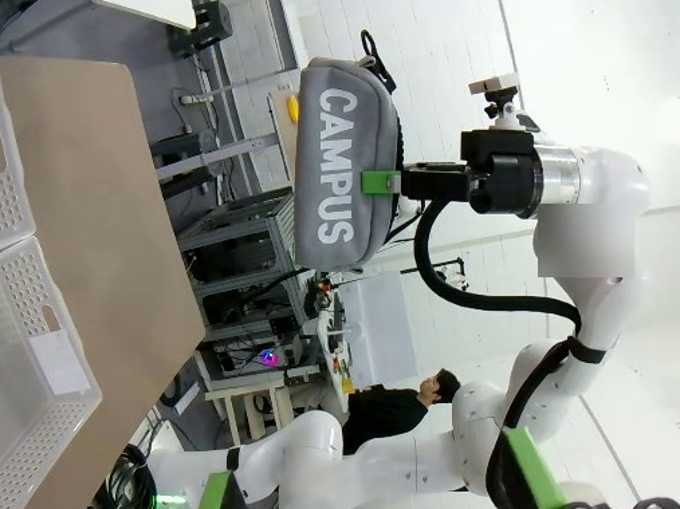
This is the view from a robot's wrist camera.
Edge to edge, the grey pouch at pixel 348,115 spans 4.1 in.
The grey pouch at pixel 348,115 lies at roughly 18.2 in from the camera.
